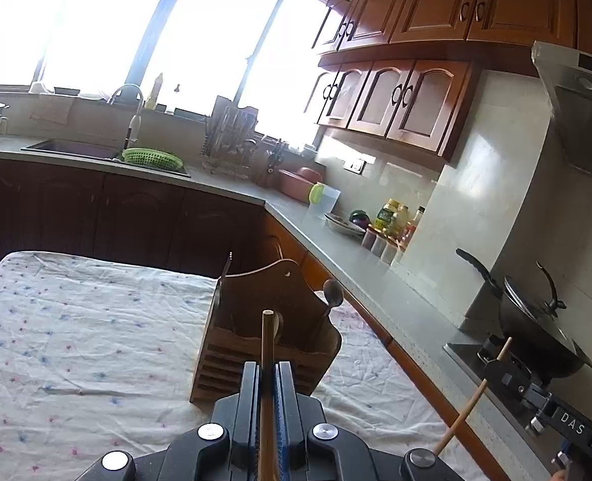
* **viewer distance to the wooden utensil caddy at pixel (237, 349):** 13.3 inches
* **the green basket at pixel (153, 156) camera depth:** 53.9 inches
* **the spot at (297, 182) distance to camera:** 78.8 inches
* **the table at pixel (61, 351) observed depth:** 12.6 inches
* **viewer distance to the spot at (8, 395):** 8.4 inches
